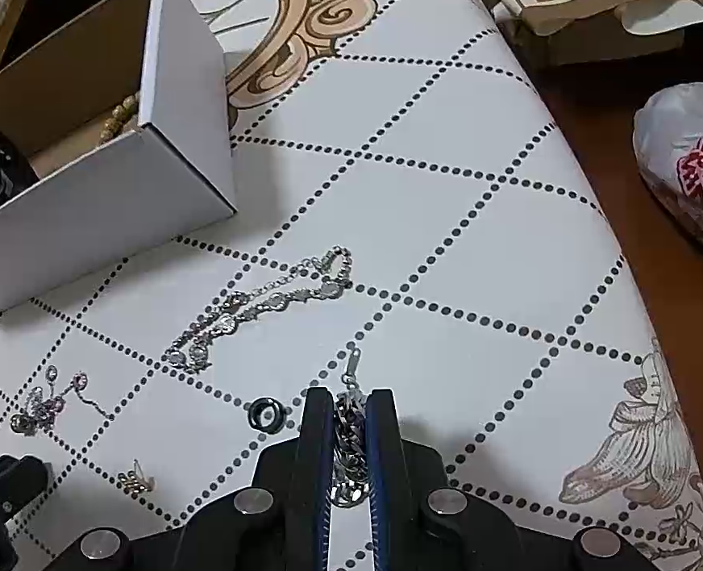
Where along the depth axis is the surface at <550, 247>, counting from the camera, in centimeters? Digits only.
17.3
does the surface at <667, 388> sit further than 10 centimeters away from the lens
Yes.
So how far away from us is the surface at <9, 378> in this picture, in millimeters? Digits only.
227
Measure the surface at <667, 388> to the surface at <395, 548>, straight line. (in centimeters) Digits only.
13.0
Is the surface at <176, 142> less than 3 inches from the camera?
No.
